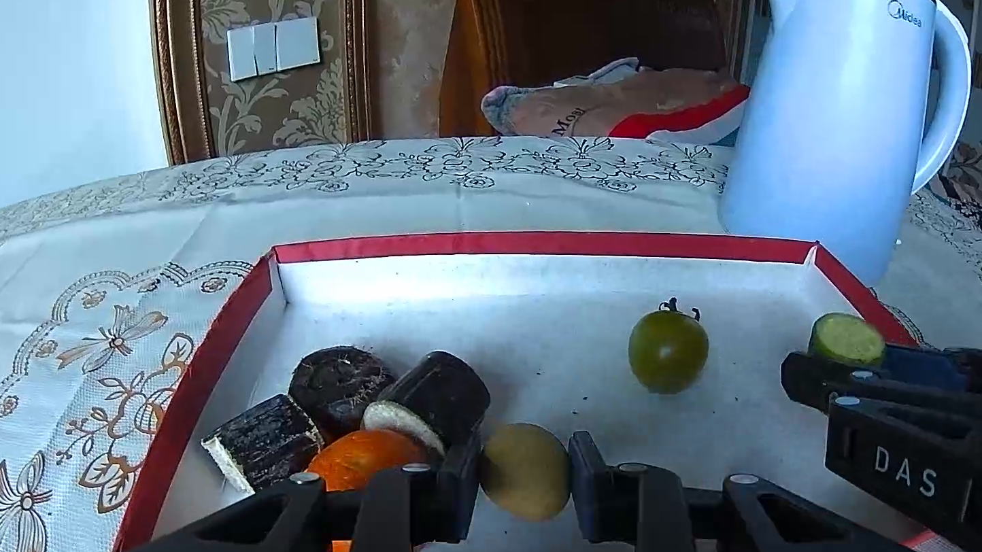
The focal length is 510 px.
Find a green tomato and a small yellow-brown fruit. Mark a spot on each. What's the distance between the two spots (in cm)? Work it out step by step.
Green tomato: pixel (668, 351), depth ≈ 20.0 cm
Small yellow-brown fruit: pixel (524, 470), depth ≈ 13.6 cm
Gap across the image ≈ 6.5 cm
Depth gap = 20.0 − 13.6 = 6.4 cm
Straight-line distance = √(gap across the image² + depth gap²) = √(6.5² + 6.4²) = 9.1 cm
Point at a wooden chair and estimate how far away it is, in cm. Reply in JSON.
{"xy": [576, 26], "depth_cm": 123.1}
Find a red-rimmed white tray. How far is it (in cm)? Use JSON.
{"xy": [543, 244], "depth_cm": 25.9}
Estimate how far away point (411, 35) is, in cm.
97.4
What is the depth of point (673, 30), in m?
1.707
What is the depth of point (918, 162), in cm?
31.8
